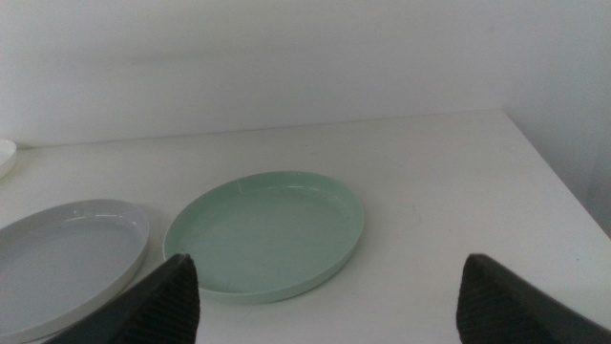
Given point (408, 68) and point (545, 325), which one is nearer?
point (545, 325)

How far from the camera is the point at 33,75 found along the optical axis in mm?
622

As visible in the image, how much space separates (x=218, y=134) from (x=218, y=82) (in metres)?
0.078

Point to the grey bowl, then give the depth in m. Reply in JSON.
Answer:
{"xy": [66, 258], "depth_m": 0.408}

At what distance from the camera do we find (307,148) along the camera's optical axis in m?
0.571

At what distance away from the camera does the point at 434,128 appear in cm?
58.3

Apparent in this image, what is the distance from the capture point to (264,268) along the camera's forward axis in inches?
14.44

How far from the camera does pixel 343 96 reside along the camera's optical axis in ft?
2.001

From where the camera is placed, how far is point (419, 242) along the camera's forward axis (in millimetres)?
377

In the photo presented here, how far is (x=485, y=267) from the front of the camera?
0.348ft

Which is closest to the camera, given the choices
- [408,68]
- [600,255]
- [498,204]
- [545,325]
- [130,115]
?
[545,325]

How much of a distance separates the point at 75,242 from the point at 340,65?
1.268 ft

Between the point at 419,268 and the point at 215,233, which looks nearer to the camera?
the point at 419,268

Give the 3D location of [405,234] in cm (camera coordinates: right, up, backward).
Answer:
(9.5, -5.4, -38.8)

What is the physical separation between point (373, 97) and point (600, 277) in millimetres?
363

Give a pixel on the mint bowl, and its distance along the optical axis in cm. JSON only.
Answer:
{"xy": [263, 234], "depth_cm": 40.9}

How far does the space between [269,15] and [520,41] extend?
0.327 meters

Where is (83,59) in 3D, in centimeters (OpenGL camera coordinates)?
(-30.1, 16.0, -60.6)

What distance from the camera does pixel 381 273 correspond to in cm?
34.8
